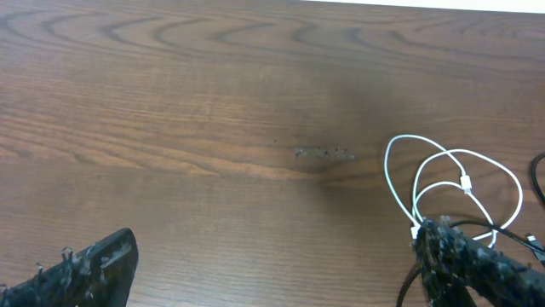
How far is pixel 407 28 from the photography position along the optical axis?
482 millimetres

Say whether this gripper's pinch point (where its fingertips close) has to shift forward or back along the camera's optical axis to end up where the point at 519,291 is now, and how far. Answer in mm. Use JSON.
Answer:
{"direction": "back", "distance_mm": 37}

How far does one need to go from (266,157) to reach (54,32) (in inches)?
17.39

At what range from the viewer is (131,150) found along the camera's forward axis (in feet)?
1.262

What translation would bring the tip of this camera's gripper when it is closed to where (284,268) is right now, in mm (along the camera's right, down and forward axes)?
(18, 100, 227)

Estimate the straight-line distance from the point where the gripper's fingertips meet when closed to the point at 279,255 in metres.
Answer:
0.249

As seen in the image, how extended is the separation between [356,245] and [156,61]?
1.335ft

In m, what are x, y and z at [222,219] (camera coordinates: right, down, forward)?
(-0.059, 0.084, 0.346)

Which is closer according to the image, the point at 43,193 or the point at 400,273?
the point at 400,273

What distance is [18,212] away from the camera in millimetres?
349

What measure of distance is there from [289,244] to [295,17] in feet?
1.267

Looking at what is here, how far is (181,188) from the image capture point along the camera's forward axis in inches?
14.26

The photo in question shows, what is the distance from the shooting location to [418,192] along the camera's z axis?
1.179ft

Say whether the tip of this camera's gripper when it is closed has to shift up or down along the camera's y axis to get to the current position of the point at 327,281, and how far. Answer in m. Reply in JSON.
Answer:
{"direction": "down", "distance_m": 0.114}

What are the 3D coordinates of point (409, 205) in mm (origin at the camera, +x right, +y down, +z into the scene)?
(178, 69, 352)

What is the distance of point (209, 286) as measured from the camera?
1.031 ft

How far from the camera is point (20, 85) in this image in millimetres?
431

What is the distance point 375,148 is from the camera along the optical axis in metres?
0.385

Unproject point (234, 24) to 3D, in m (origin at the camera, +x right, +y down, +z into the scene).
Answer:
(-0.062, -0.225, 0.484)

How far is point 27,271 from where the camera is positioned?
0.321 m

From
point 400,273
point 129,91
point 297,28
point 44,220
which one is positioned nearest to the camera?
point 400,273

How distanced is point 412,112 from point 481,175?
12.2 cm

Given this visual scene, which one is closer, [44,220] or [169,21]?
[44,220]

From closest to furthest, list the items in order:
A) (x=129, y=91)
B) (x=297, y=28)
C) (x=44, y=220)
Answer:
1. (x=44, y=220)
2. (x=129, y=91)
3. (x=297, y=28)

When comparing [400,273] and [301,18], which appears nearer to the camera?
[400,273]

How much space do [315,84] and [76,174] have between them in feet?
1.196

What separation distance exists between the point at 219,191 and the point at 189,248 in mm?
77
